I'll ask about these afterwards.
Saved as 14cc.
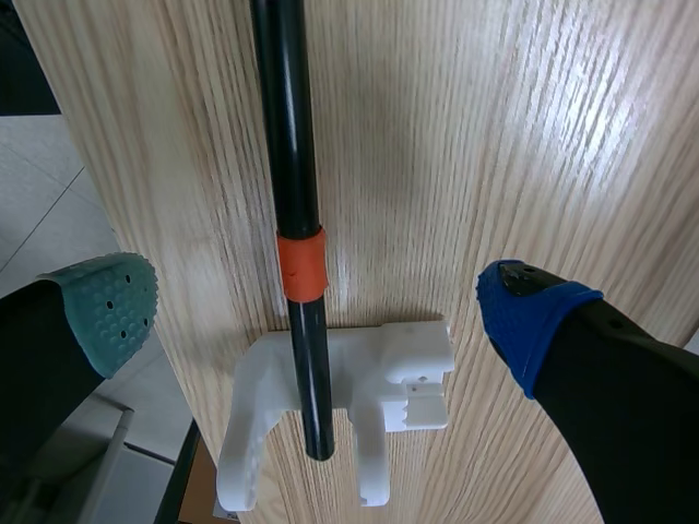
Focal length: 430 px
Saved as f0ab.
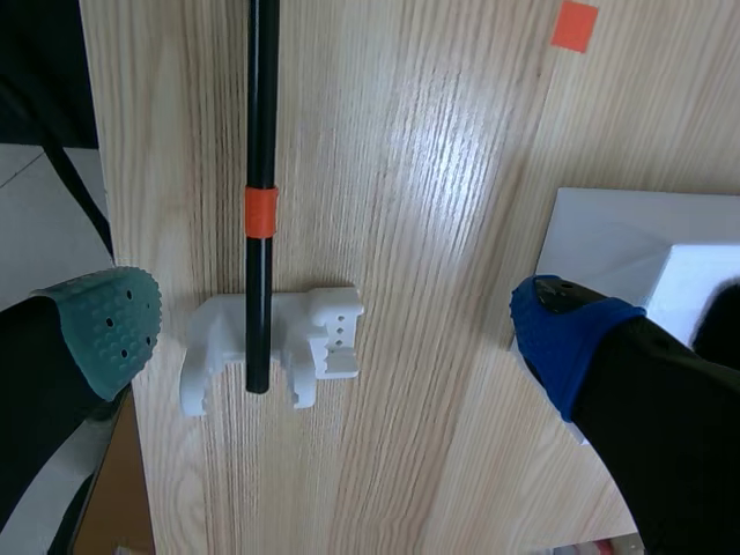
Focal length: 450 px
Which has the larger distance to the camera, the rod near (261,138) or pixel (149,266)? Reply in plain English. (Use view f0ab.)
Pixel (149,266) is deeper.
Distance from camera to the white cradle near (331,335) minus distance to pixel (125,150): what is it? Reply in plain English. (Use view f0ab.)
It's 0.046 metres deeper.
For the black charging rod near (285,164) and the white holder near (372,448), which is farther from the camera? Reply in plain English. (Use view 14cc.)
I'd go with the white holder.
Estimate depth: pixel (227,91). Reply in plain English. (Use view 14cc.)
That's 0.115 metres.
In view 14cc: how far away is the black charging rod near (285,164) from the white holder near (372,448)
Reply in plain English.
Around 0.095 metres, point to point.
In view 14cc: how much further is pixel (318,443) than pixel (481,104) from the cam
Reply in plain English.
Something like 0.039 metres.
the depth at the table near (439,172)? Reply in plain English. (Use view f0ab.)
The table near (439,172) sits about 0.226 metres away.
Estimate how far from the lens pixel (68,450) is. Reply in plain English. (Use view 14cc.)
1.632 metres from the camera.
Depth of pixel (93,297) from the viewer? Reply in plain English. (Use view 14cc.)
Its depth is about 0.092 metres.
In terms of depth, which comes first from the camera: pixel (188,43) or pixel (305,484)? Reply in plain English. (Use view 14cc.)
That's pixel (188,43).
